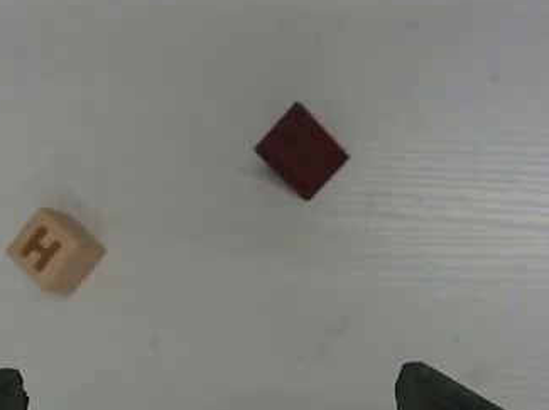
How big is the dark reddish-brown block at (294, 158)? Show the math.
True size ≈ 2.9 cm
Edge pixels: (277, 176), (323, 130)
Size in the image = √((323 - 277)² + (176 - 130)²) = 65 px
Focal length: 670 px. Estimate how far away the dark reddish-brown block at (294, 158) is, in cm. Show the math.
Depth = focal length · true size / size in the image = 670 · 2.9 / 65 = 29.9 cm
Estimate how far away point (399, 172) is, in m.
0.312
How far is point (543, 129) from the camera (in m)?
0.297
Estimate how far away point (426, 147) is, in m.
0.309
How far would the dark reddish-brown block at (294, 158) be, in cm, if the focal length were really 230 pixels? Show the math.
Depth = focal length · true size / size in the image = 230 · 2.9 / 65 = 10.3 cm
